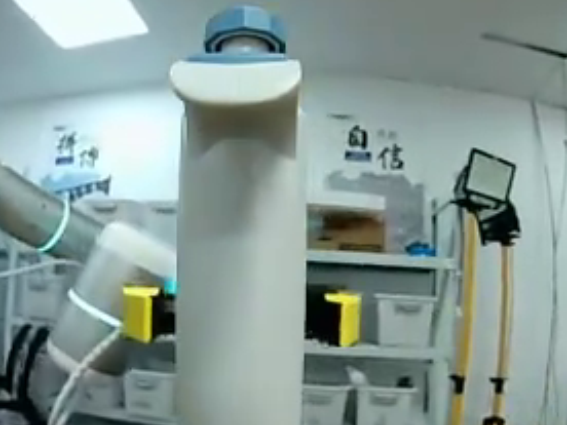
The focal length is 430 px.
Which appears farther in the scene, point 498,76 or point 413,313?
point 498,76

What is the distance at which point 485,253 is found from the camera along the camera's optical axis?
2.387m

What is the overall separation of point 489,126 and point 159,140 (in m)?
2.184

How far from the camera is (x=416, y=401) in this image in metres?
2.143

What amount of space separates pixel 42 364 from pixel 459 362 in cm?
208.7

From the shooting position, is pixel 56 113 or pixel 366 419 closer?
pixel 366 419

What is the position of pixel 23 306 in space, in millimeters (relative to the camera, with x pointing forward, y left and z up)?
(2000, 1399, -461)

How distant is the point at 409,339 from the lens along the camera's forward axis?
1.876 meters

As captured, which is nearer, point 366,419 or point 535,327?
point 366,419

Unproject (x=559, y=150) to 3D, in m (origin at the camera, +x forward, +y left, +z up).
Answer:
(2.581, -1.924, 0.525)

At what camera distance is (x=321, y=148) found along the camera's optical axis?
104.83 inches

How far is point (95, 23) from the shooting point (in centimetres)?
216.0

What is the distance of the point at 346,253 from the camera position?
6.387 ft

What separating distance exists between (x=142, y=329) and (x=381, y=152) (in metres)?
2.569

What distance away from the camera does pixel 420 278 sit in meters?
2.346

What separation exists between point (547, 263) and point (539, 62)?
1.255 meters

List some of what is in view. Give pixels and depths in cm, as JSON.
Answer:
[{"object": "pipette", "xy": [241, 337], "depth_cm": 7.4}]

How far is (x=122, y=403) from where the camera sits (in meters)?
1.882
